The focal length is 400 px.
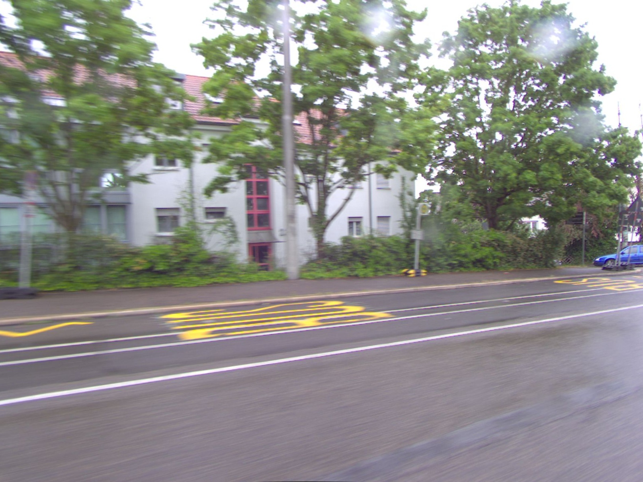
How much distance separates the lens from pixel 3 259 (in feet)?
28.5

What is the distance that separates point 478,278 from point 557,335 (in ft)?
23.3

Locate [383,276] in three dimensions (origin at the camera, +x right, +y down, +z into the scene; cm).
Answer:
(204, 113, 1315)

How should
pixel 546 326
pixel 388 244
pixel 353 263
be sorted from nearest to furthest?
pixel 546 326 < pixel 353 263 < pixel 388 244

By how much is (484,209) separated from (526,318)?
533 inches

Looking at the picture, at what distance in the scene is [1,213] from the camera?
45.3ft

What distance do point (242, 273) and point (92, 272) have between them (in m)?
3.80

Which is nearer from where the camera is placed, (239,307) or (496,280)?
(239,307)

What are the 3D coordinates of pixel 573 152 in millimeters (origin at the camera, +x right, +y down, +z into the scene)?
(9887, -3333, 15928)

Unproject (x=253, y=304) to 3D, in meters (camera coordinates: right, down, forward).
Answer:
(-1.53, 1.36, 8.79)

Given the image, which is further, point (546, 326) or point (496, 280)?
point (496, 280)

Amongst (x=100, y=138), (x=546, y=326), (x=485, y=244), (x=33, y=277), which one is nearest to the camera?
(x=546, y=326)

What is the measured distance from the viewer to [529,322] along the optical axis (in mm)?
7334

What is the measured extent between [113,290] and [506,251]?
51.0 ft

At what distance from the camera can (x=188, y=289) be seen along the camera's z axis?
958cm

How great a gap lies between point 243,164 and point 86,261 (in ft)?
16.6

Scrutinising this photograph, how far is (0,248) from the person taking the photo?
8719 millimetres

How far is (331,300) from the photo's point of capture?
917 cm

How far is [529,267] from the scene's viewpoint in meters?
17.2

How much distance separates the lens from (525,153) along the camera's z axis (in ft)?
54.4

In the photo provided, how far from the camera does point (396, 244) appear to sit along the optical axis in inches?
576

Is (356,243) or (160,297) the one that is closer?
(160,297)

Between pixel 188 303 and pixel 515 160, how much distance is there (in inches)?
667
